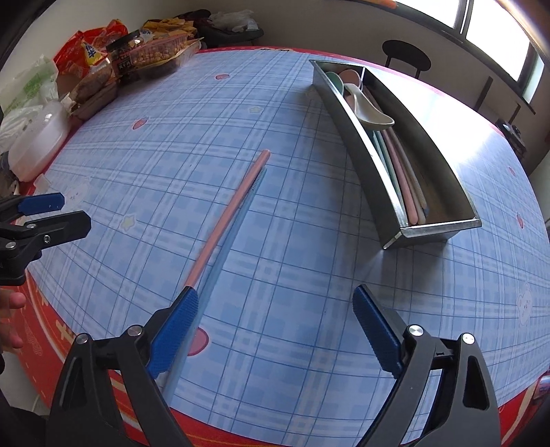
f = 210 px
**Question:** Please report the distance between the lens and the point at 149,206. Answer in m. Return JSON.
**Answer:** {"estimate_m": 0.169}

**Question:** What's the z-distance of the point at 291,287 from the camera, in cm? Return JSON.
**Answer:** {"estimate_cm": 13.7}

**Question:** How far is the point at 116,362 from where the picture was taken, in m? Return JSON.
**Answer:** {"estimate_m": 0.048}

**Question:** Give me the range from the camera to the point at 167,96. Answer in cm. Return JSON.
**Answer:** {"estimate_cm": 26.9}

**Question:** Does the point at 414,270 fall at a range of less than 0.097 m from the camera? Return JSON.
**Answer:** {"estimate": false}

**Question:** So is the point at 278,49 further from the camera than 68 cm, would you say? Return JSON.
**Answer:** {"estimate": false}

